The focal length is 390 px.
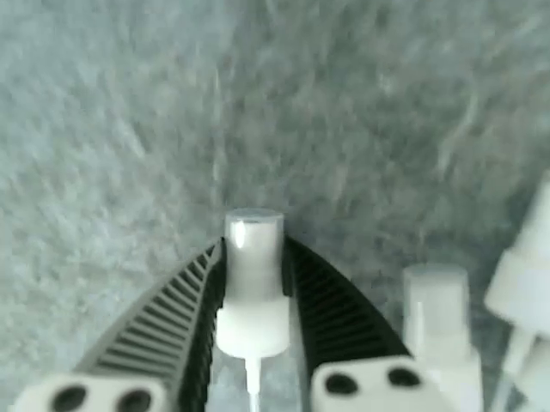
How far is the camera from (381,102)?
11.1 centimetres

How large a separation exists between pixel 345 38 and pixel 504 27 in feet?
0.14

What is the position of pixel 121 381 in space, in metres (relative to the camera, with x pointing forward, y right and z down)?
(0.074, -0.029, 0.033)

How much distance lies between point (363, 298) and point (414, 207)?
0.03m

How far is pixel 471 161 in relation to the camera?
0.361 ft

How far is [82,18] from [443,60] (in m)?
0.11

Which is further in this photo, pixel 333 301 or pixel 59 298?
pixel 59 298

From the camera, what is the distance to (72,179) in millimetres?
131

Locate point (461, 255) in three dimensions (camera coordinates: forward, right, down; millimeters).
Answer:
(116, 56, 14)

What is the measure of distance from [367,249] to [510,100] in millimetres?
57

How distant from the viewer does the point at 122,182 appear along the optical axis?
128 mm

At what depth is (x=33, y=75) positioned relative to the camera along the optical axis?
0.13 metres

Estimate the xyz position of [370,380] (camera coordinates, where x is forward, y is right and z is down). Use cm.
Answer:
(7.4, 1.8, 3.3)

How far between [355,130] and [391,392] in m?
0.07

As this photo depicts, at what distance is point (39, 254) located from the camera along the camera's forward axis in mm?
138

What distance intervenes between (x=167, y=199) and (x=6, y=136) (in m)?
0.06

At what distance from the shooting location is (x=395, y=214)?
11.6 centimetres

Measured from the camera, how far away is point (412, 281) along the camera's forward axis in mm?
113

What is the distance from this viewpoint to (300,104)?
0.377 feet
